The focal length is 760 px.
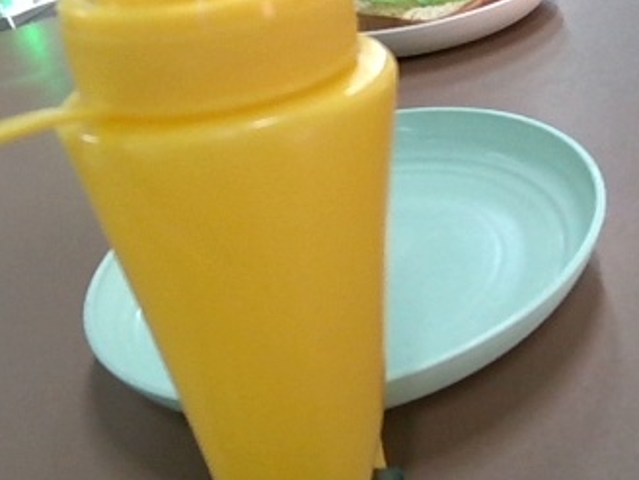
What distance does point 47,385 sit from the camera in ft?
0.978

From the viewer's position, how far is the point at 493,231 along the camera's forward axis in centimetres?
29.2

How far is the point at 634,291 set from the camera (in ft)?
0.816

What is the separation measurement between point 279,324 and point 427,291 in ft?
0.584

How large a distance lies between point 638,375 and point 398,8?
1.211ft

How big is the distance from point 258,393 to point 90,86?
0.045 m

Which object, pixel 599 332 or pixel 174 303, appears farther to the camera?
pixel 599 332

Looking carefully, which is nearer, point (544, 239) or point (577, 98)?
point (544, 239)

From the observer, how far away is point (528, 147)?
31.3 centimetres

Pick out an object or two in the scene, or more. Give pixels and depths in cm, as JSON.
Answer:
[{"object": "upright yellow squeeze bottle", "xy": [246, 256], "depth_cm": 9.3}]

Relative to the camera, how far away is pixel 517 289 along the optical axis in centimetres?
25.3

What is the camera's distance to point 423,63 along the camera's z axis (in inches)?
19.44

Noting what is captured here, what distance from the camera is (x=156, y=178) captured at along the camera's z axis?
8.8 cm

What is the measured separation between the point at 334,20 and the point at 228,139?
0.020 m

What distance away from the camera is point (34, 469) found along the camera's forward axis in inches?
10.14

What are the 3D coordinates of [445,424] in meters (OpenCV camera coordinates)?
(0.038, 0.055, 0.222)

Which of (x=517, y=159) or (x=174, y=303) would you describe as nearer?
(x=174, y=303)

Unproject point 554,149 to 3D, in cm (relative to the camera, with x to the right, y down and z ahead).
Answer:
(9.6, -3.7, 30.0)
